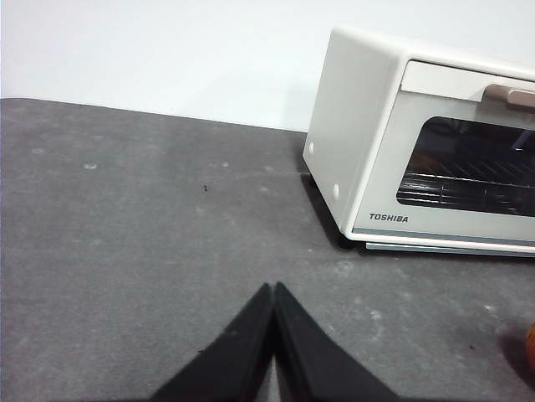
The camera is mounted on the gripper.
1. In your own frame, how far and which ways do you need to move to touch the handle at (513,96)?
Right by 18.5 centimeters, up by 4.4 centimeters, forward by 20.0 centimeters
